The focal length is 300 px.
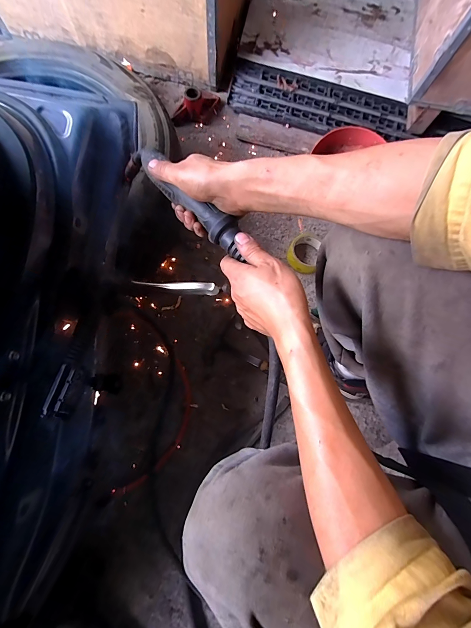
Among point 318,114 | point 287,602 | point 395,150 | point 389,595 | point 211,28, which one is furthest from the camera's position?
point 318,114

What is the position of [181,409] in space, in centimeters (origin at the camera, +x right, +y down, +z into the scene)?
(-12.3, 21.9, 68.0)

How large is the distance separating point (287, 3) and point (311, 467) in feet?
4.498

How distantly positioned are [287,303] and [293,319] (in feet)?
0.056

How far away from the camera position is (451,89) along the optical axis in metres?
0.721

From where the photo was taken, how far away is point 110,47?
2.845 feet

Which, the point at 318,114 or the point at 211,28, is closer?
the point at 211,28

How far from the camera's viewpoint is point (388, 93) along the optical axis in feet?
2.946

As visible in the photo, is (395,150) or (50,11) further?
(50,11)

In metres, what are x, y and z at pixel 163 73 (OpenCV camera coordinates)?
(-0.222, -0.734, 0.907)

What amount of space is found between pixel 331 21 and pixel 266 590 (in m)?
1.373

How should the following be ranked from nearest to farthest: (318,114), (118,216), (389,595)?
(389,595), (118,216), (318,114)

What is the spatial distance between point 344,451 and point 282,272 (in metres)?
0.165

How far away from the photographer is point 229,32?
900 mm

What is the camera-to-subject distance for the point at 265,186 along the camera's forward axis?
12.04 inches

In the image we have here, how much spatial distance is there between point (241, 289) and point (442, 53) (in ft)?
2.620

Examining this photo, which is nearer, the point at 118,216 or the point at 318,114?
the point at 118,216

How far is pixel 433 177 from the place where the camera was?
0.764 ft

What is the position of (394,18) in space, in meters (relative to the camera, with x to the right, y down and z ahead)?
(0.513, -0.953, 0.959)

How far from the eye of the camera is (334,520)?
21.0 cm

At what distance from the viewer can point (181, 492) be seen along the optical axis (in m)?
0.640

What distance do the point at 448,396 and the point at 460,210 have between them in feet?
0.726

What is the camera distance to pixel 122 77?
25.16 inches
